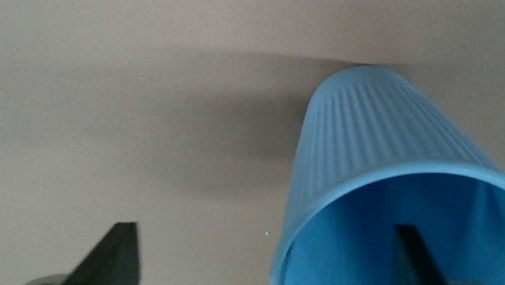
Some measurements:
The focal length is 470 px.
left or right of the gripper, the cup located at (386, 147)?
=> Right, no doubt.
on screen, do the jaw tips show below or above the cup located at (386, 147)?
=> The jaw tips appear below the cup located at (386, 147) in the photo.
